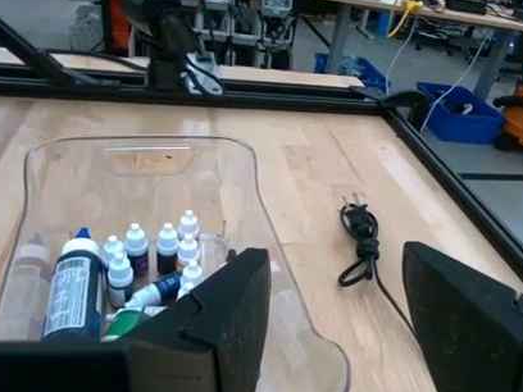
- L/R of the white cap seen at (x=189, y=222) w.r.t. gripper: Left.
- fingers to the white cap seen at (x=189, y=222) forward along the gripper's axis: 9 in.
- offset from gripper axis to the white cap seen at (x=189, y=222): Left: 4 in; down: 4 in.
